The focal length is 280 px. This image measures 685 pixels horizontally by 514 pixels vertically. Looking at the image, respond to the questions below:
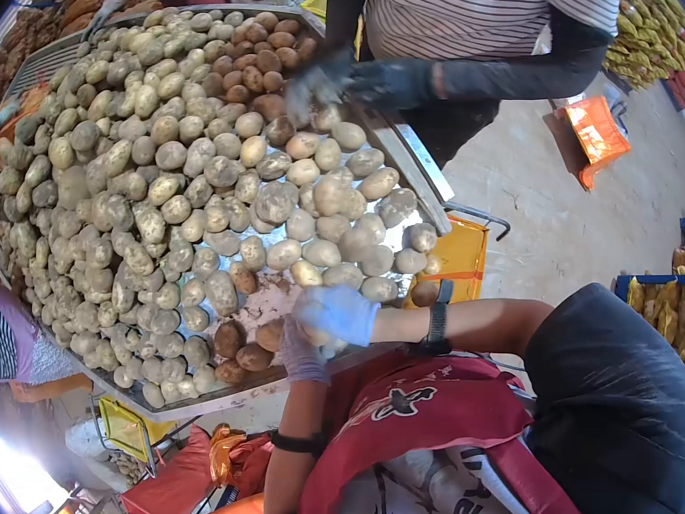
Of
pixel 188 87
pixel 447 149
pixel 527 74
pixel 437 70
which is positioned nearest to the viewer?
pixel 527 74

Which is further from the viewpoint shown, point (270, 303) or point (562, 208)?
point (562, 208)

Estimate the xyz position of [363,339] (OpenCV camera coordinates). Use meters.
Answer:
(0.026, 0.103, 0.337)

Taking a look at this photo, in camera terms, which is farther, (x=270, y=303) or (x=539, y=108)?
(x=539, y=108)

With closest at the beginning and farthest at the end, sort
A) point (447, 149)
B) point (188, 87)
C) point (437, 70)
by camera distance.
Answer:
point (437, 70) → point (188, 87) → point (447, 149)

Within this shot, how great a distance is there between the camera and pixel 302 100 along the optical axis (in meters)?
0.351

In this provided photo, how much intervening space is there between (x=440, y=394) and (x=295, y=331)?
21.7 centimetres

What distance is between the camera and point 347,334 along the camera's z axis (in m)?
0.334

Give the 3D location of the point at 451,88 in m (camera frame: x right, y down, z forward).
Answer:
(0.161, -0.253, 0.335)

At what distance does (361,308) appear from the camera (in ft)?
1.139

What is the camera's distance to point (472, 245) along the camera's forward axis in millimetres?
718

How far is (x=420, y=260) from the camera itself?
18.77 inches

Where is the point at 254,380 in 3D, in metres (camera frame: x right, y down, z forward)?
(-0.168, 0.233, 0.467)

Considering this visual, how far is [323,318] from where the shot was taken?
1.089 ft

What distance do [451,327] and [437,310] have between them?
3.3 cm

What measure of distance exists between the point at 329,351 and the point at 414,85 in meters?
0.419

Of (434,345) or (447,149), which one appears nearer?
(434,345)

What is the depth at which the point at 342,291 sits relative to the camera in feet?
1.175

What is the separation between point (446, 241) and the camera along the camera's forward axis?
756 mm

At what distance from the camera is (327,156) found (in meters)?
0.472

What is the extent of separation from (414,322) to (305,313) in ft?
0.453

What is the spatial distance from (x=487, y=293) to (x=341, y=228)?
1.169 metres

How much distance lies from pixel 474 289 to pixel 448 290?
9.99 inches
